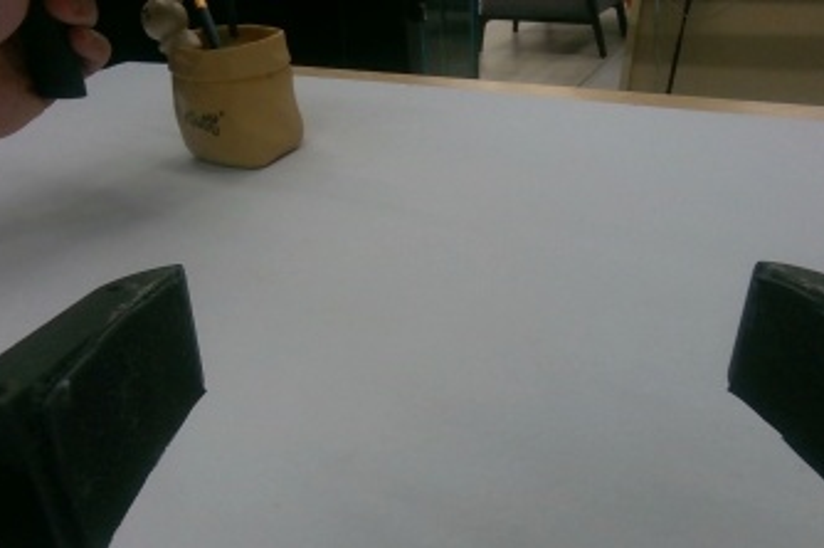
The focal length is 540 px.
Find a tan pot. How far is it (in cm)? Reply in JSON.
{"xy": [235, 97], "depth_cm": 33.3}
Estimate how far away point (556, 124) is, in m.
0.393
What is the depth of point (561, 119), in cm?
39.8
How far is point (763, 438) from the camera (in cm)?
16.4
